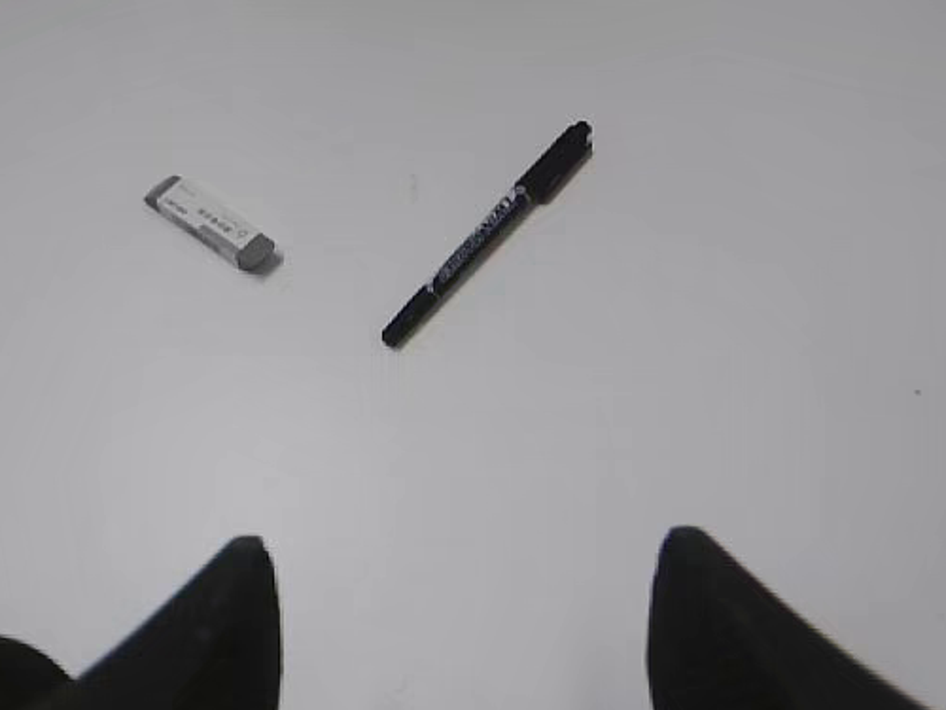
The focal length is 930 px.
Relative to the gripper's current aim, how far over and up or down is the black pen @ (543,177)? Translate 0.037 m to the right and 0.001 m up.
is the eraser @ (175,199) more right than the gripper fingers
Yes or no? no
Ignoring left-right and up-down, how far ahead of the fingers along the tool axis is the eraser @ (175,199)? Roughly 0.290 m ahead of the tips.
